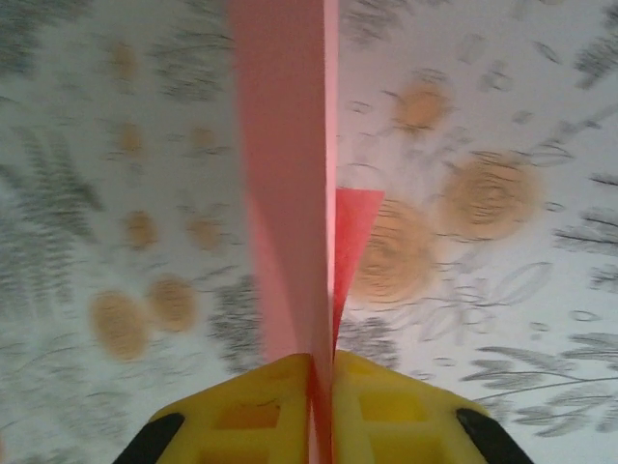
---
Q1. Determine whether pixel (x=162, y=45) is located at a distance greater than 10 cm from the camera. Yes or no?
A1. yes

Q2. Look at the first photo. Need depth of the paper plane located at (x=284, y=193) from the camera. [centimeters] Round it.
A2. The paper plane located at (x=284, y=193) sits 15 cm from the camera.

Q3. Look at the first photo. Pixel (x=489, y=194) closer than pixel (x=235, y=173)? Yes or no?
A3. yes

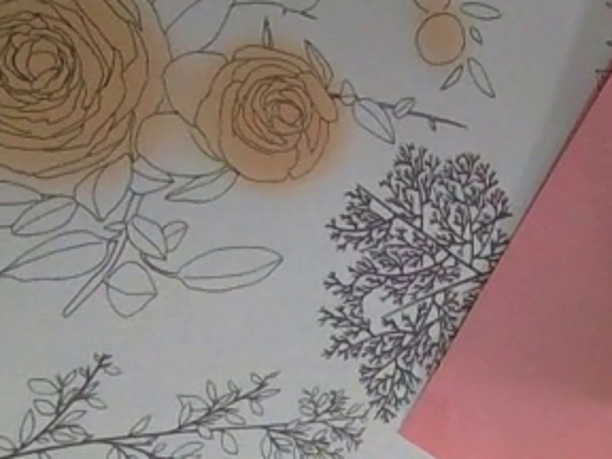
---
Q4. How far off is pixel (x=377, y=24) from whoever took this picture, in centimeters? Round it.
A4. Pixel (x=377, y=24) lies at roughly 17 cm from the camera.

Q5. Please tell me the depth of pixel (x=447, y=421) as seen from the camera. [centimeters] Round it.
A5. From the viewpoint of this photo, pixel (x=447, y=421) is 19 cm away.

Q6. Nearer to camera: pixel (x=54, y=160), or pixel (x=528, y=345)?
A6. Of the two, pixel (x=54, y=160) and pixel (x=528, y=345), the one nearest the camera is pixel (x=54, y=160).

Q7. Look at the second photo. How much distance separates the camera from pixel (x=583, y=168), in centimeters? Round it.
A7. The z-distance from the camera to pixel (x=583, y=168) is 20 cm.

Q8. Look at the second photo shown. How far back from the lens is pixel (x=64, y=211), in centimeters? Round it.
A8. The estimated depth of pixel (x=64, y=211) from the camera is 15 cm.

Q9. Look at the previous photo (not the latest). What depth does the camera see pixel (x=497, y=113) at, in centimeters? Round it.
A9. The scene depth at pixel (x=497, y=113) is 12 cm.

